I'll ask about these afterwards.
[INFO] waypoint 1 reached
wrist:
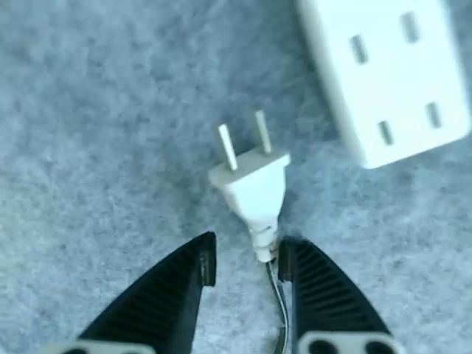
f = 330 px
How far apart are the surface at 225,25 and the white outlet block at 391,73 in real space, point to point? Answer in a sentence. The Euclidean distance from the surface at 225,25 to the white outlet block at 391,73 measures 0.047 meters.
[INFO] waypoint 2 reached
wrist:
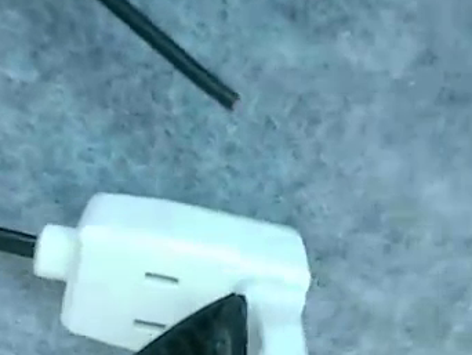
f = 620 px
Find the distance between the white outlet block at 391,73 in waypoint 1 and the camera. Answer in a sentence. In camera coordinates, the white outlet block at 391,73 in waypoint 1 has a depth of 0.086 meters.
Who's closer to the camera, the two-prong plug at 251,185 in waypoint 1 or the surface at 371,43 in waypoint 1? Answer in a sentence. Of the two-prong plug at 251,185 in waypoint 1 and the surface at 371,43 in waypoint 1, nearest the camera position is the surface at 371,43 in waypoint 1.
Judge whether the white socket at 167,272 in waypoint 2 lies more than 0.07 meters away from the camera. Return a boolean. True
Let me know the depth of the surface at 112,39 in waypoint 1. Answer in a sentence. Seen from the camera, the surface at 112,39 in waypoint 1 lies at a depth of 0.095 meters.
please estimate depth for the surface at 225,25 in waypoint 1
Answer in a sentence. In camera coordinates, the surface at 225,25 in waypoint 1 has a depth of 0.095 meters.
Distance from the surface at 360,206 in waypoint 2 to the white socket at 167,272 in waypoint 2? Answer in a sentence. The direct distance between the white socket at 167,272 in waypoint 2 and the surface at 360,206 in waypoint 2 works out to 0.043 meters.
